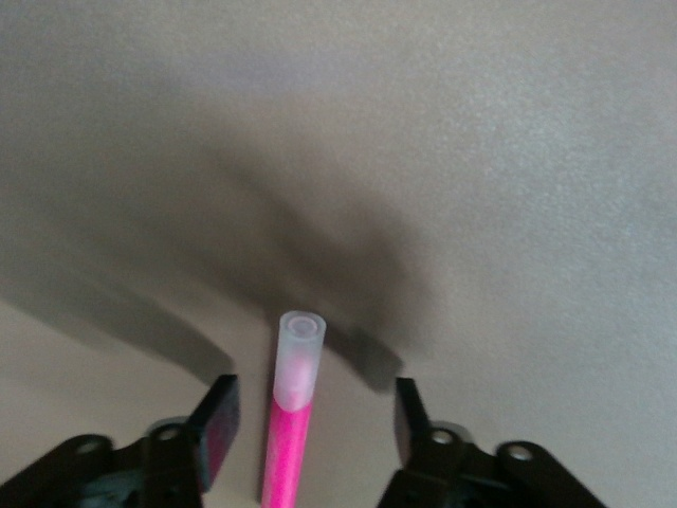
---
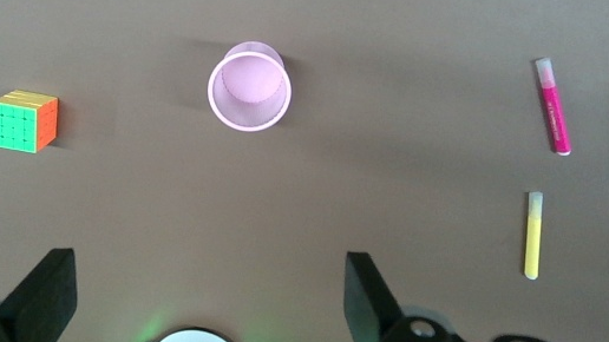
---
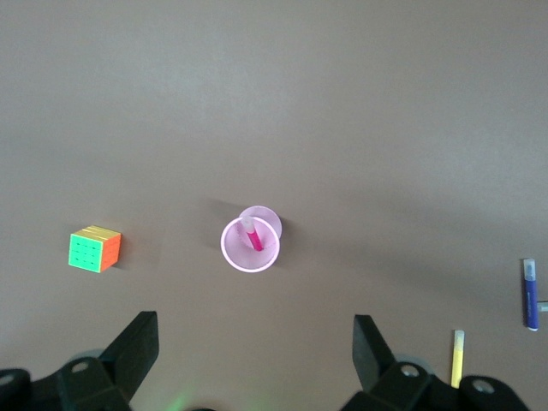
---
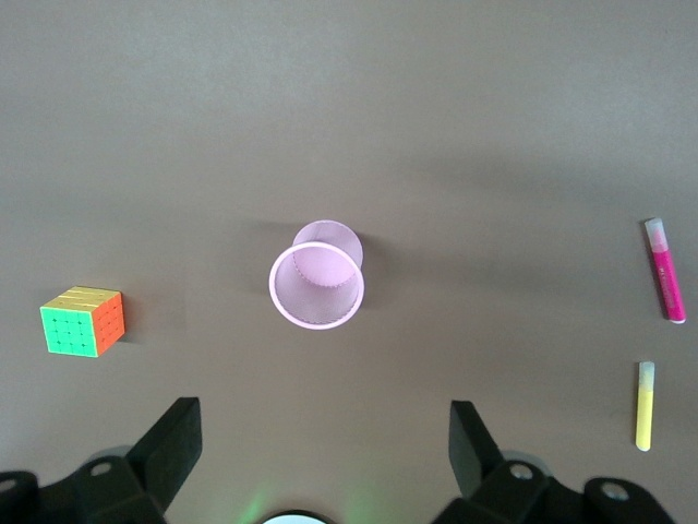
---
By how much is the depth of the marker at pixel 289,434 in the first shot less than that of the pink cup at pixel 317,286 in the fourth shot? 33.0 cm
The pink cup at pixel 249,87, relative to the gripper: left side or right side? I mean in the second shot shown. right
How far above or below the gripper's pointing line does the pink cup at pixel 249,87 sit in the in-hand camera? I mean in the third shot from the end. up by 5.0 cm
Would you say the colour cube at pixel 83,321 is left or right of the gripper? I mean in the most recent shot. left
